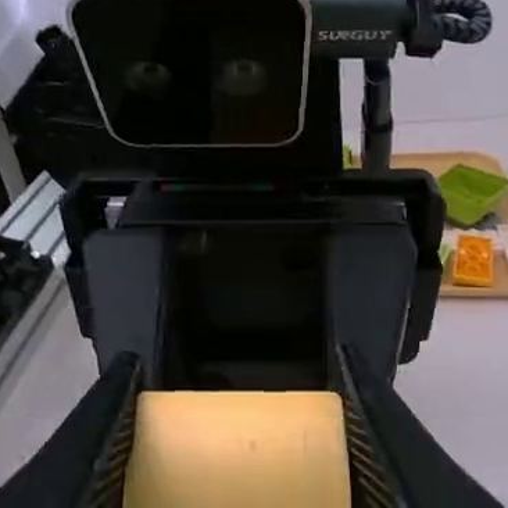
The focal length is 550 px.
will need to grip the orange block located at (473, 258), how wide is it I'd put it at 0.03 meters.
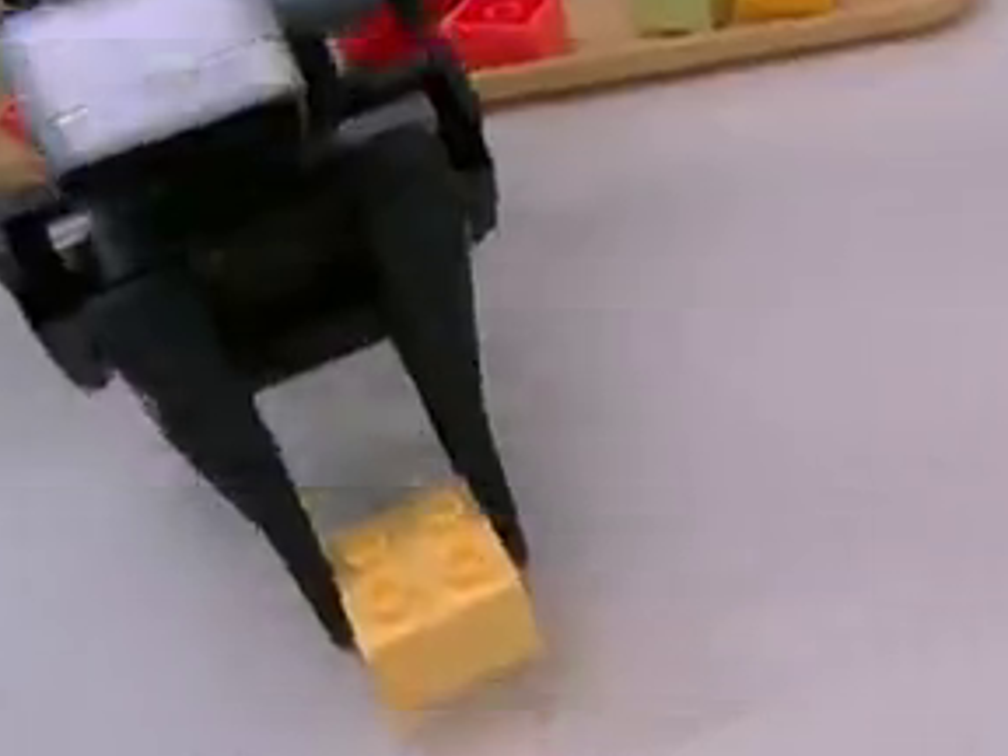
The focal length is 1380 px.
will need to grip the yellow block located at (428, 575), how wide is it I'd put it at 0.03 meters.
